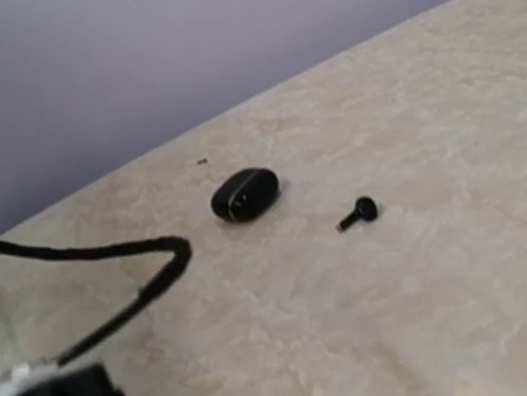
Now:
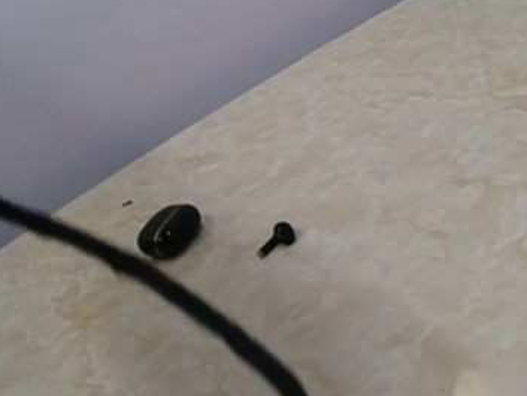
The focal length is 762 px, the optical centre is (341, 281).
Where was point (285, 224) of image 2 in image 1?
[368, 199]
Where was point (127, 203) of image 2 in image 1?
[202, 162]
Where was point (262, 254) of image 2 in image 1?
[340, 229]
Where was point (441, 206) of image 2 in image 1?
out of view
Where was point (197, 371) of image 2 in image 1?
[264, 346]
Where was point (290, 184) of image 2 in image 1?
[375, 157]
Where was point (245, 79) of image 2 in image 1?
[333, 44]
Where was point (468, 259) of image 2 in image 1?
out of view
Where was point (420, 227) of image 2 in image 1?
[512, 216]
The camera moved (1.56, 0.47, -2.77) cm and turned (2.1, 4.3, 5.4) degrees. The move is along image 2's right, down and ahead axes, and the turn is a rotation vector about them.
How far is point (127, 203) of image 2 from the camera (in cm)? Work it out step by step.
In image 1: (202, 162)
Lens distortion: small
Corrected for the turn = (202, 162) rotated by (-2.1, -4.3, -5.4) degrees = (133, 205)
Shift in x = 133 - 127 = 6 px, too small to triangulate
Estimated depth ~ 71.6 cm
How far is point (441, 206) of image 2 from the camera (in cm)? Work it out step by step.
In image 1: out of view, so can't triangulate
Estimated depth ~ 52.2 cm
